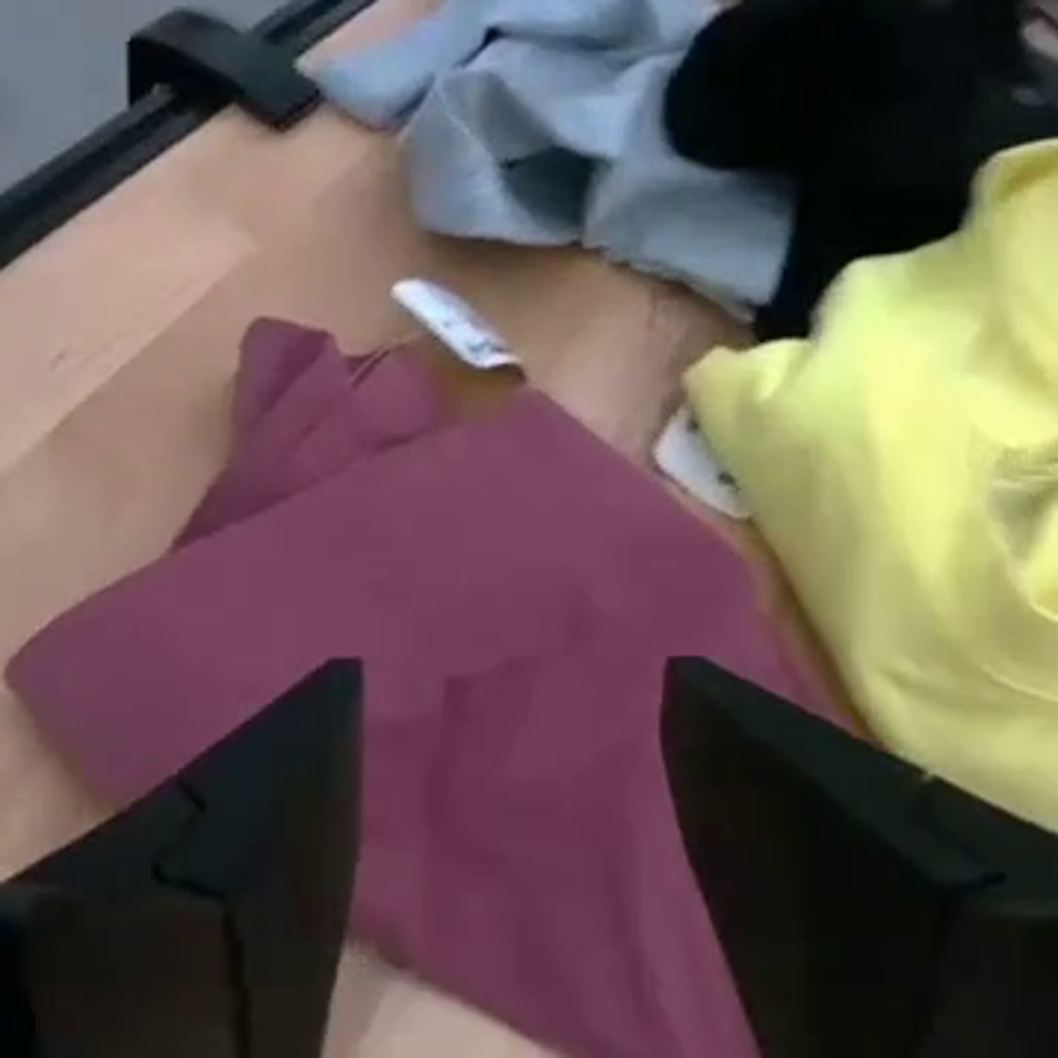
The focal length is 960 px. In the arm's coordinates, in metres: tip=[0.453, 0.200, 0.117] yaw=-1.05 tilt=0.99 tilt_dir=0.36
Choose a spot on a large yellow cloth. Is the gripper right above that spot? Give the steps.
Large yellow cloth: at (1032, 438)
Going straight down, the gripper lands at: (339, 919)
Gap right in the picture ~ 0.163 m
Gap up in the picture ~ 0.112 m
Picture right, in the arm's axes = (cos(yaw), sin(yaw)) = (cos(-1.05), sin(-1.05)) = (0.498, -0.867)
Picture up, in the arm's axes = (-sin(yaw), cos(yaw)) = (0.867, 0.498)
Move = gap right * picture right + gap up * picture up = 0.163 * (0.498, -0.867) + 0.112 * (0.867, 0.498) = (0.178, -0.086) m
Goal = tip + move = (0.453, 0.200) + (0.178, -0.086) = (0.631, 0.114) m
Distance to move = sqrt(0.178**2 + (-0.086)**2) = 0.198 m
Lined up (within 0.02 m)? 0.198 >= 0.02, so no
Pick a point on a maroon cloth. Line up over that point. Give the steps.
Maroon cloth: at (444, 613)
Going straight down, the gripper lands at: (339, 919)
Gap right in the picture ~ 0.013 m
Gap up in the picture ~ 0.055 m
Picture right, in the arm's axes = (cos(yaw), sin(yaw)) = (cos(-1.05), sin(-1.05)) = (0.498, -0.867)
Picture up, in the arm's axes = (-sin(yaw), cos(yaw)) = (0.867, 0.498)
Move = gap right * picture right + gap up * picture up = 0.013 * (0.498, -0.867) + 0.055 * (0.867, 0.498) = (0.054, 0.016) m
Goal = tip + move = (0.453, 0.200) + (0.054, 0.016) = (0.507, 0.216) m
Distance to move = sqrt(0.054**2 + 0.016**2) = 0.056 m
Lined up already (within 0.02 m)? 0.056 >= 0.02, so no
